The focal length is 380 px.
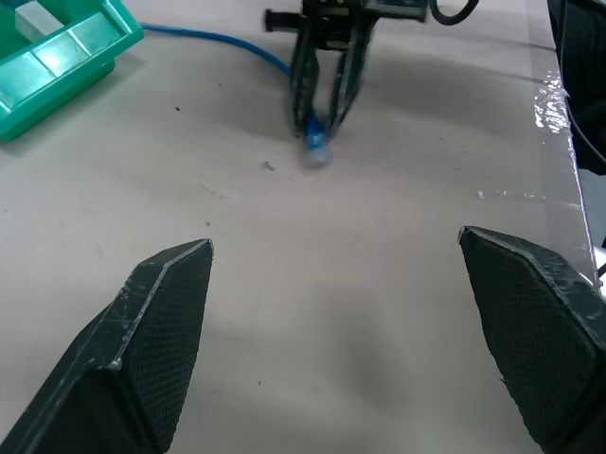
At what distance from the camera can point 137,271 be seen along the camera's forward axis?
0.244 ft

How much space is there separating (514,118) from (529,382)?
7.76 inches

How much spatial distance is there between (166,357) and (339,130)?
0.166 meters

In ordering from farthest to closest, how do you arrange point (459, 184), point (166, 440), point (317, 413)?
point (459, 184), point (317, 413), point (166, 440)

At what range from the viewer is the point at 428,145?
7.98 inches

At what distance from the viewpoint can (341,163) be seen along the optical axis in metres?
0.194

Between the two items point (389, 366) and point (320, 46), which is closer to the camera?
point (389, 366)

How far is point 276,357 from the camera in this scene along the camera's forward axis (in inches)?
5.31

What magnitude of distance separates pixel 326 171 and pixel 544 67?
0.187 m

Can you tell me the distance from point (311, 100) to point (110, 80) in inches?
5.35

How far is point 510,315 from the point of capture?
2.99 inches

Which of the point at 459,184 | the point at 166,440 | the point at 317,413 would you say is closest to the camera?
the point at 166,440

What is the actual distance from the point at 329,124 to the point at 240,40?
0.104 meters

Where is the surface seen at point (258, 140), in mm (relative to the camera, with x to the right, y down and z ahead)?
(-24, -48, 205)

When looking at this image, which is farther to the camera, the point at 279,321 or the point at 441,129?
the point at 441,129

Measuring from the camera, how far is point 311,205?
17.8cm

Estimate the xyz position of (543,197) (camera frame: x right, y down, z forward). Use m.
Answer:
(0.121, -0.016, 0.186)

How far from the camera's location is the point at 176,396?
0.237 ft

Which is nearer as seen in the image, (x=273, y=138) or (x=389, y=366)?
(x=389, y=366)

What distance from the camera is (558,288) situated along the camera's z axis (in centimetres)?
6.5

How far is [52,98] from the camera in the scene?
207 millimetres

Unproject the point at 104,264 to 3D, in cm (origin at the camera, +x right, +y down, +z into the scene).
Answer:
(-8.7, 1.6, 16.2)

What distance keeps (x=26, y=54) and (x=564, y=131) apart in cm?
30.8
